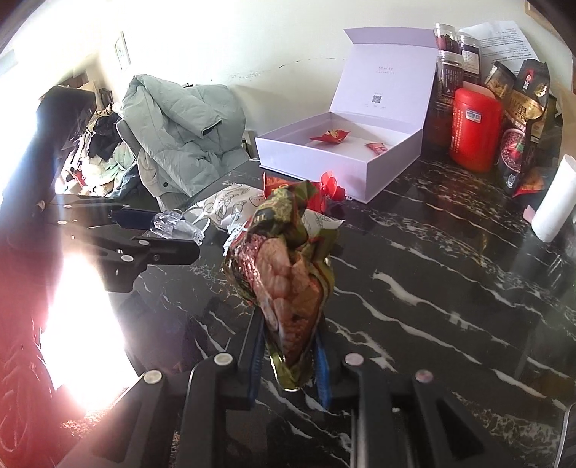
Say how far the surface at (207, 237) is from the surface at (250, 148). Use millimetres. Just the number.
876
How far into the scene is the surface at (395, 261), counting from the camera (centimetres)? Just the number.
21.9
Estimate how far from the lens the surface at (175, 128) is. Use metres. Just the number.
0.759
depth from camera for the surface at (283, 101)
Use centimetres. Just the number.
79.6
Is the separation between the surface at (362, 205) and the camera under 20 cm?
no
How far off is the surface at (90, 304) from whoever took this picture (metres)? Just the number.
0.233
